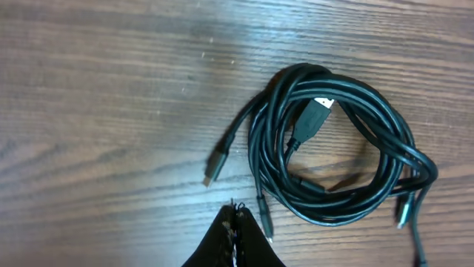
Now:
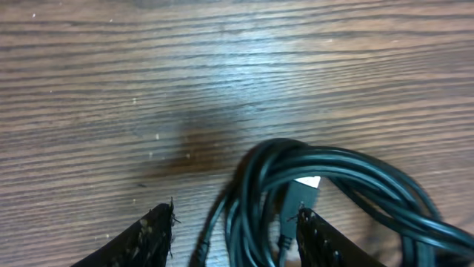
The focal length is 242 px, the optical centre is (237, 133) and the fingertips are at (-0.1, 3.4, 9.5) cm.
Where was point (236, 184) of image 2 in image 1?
[267, 93]
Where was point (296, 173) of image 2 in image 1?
[317, 93]
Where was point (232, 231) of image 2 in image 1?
[255, 127]
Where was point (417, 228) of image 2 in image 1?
[396, 150]
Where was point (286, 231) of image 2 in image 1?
[297, 135]
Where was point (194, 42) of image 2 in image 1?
out of view
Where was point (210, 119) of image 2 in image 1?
[257, 34]
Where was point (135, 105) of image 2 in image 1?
[198, 8]
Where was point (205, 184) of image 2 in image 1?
[241, 89]
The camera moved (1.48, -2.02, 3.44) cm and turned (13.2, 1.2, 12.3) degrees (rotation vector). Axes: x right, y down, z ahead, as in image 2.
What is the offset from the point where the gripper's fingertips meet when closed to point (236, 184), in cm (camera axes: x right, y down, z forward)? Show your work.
Match in image 1: (267, 93)
Lens distortion: small
Without the rotation = (267, 93) rotated by (-13.2, -1.2, -12.3) degrees = (258, 144)
Parallax in y = 144 - 184 = -40 px
Pixels from centre = 144 - 133 = 11 px
Depth = (focal length × move down - pixels from centre × move ahead) / parallax = (242 × (-2.02) - 11 × 3.44) / (-40) = (-488.84 - 37.84) / (-40) = -526.68 / (-40) = 13.2 cm
Right of the camera = (x - centre x) × depth / focal length = (236 - 237) × 13.2 / 242 = -0.1 cm
Down from the camera = (y - centre y) × depth / focal length = (184 - 133) × 13.2 / 242 = 2.8 cm
From the fingertips = (right, down, depth) - fingertips = (-0.1, 2.8, 13.2) - (-0.1, 3.4, 9.5) = (0.0, -0.6, 3.7) cm
Between the fingers? no
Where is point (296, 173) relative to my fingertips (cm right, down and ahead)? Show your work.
Match in image 1: (317, 93)
Lens distortion: small
Without the rotation = (317, 93) rotated by (-13.2, -1.2, -12.3) degrees = (306, 134)
Parallax in y = 134 - 173 = -39 px
Pixels from centre = 134 - 133 = 1 px
Depth = (focal length × move down - pixels from centre × move ahead) / parallax = (242 × (-2.02) - 1 × 3.44) / (-39) = (-488.84 - 3.44) / (-39) = -492.28 / (-39) = 12.6 cm
Right of the camera = (x - centre x) × depth / focal length = (296 - 237) × 12.6 / 242 = 3.1 cm
Down from the camera = (y - centre y) × depth / focal length = (173 - 133) × 12.6 / 242 = 2.1 cm
From the fingertips = (right, down, depth) - fingertips = (3.1, 2.1, 12.6) - (-0.1, 3.4, 9.5) = (3.2, -1.3, 3.1) cm
Between the fingers? no
